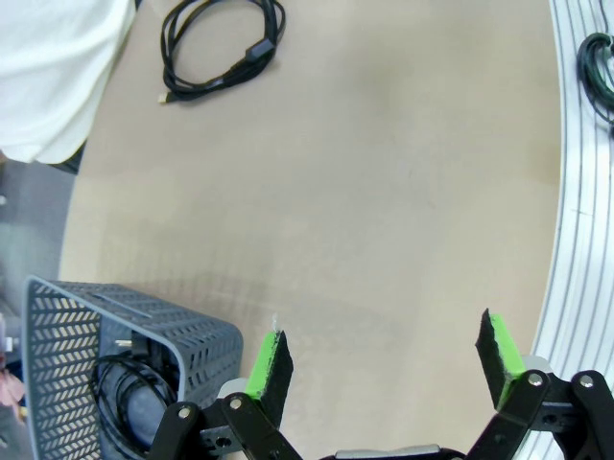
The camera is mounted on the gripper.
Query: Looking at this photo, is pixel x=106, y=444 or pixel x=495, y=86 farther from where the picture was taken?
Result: Pixel x=106, y=444
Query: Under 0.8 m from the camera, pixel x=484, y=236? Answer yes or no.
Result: Yes
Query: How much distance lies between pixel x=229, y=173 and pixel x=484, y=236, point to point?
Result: Approximately 0.269 m
